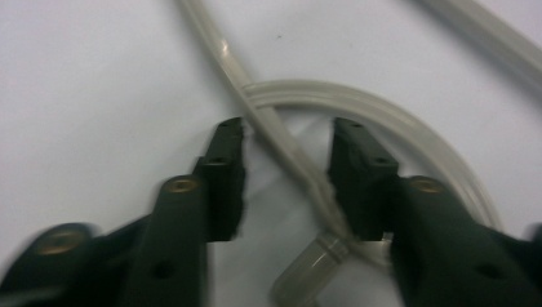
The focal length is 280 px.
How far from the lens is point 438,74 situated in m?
0.119

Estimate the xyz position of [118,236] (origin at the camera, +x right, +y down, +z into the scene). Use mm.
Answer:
(-35, 19, 64)

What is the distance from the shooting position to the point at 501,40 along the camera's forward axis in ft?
0.398

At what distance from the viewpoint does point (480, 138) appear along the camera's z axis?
0.114 meters

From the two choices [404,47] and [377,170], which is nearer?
[377,170]

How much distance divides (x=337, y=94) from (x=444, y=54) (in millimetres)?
58

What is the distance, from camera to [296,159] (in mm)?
98

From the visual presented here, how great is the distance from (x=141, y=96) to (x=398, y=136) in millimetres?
102

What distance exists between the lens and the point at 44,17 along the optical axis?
121 mm

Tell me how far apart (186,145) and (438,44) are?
0.115 meters

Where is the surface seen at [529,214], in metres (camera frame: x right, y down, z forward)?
(0.096, 0.023, 0.104)

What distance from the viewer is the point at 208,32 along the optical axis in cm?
11.9

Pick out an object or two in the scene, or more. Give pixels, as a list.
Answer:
- hanger (276, 132)

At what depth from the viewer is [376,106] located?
4.05 inches

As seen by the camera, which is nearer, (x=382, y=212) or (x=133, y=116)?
(x=382, y=212)

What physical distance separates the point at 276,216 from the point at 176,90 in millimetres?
66

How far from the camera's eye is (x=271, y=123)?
0.100m
